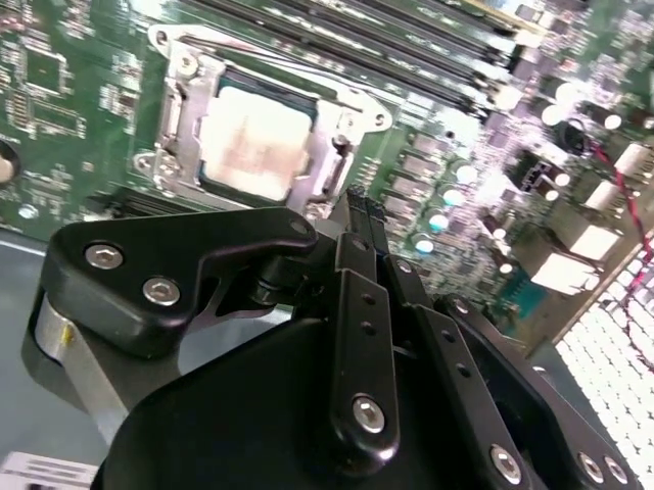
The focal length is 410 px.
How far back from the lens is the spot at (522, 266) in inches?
Roughly 7.7 inches
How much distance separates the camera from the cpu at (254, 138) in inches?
Roughly 6.8 inches
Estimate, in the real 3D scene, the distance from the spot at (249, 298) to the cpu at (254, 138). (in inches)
Roughly 3.5 inches
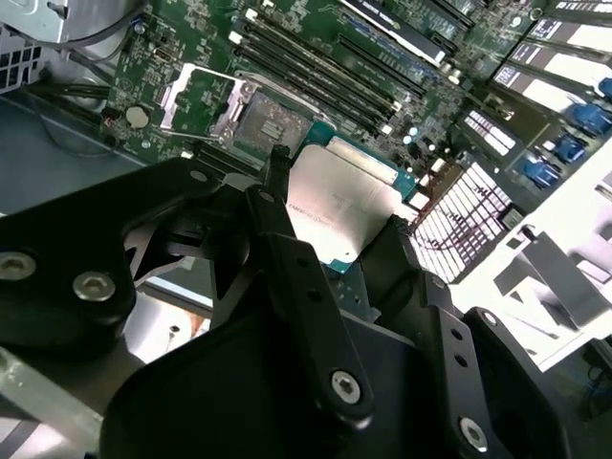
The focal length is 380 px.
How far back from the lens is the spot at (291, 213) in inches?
Roughly 5.7 inches
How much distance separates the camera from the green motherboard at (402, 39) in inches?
Roughly 9.8 inches
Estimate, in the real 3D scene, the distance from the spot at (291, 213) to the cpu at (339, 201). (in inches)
Roughly 0.8 inches
